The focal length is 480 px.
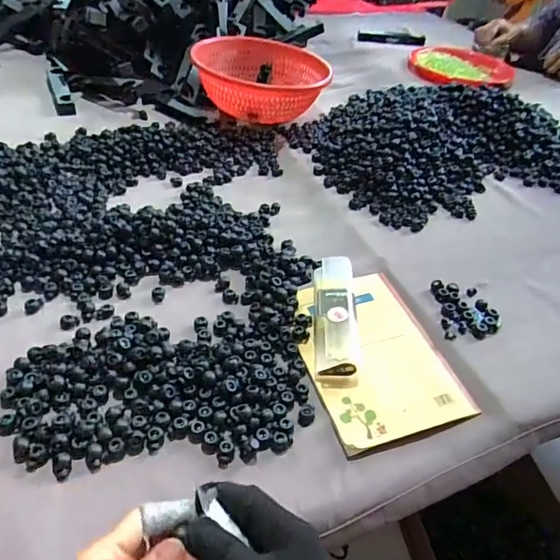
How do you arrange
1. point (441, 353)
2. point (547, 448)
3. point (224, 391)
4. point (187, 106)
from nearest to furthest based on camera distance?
point (224, 391)
point (441, 353)
point (187, 106)
point (547, 448)

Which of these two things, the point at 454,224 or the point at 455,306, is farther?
the point at 454,224

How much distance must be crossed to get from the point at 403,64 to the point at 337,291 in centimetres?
101.8

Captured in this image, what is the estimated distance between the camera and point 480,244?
26.36 inches

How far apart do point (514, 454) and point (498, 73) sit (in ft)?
3.83

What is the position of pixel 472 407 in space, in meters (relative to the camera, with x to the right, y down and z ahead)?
(0.189, 0.125, 0.467)

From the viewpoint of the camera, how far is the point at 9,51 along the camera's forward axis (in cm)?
116.7

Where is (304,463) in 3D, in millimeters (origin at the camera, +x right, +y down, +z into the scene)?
(22, 163, 422)

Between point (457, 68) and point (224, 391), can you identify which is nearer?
point (224, 391)

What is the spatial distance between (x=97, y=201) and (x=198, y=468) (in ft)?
1.45

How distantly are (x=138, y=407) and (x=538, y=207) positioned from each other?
0.69 m

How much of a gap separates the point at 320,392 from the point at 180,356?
14.8 cm

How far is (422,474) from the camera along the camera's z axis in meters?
0.43

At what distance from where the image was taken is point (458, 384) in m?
0.48

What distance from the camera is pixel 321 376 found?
0.48 metres

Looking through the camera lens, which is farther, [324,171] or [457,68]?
[457,68]

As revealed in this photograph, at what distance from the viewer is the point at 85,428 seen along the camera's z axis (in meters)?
0.42

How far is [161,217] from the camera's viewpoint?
62.7 cm

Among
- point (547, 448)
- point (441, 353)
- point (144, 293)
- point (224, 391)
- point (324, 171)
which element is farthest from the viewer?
point (547, 448)

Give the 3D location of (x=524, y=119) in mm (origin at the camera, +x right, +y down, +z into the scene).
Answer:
(471, -310, 917)

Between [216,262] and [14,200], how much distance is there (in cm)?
31.3

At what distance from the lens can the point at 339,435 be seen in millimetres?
439

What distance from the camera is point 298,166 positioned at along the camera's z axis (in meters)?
0.81
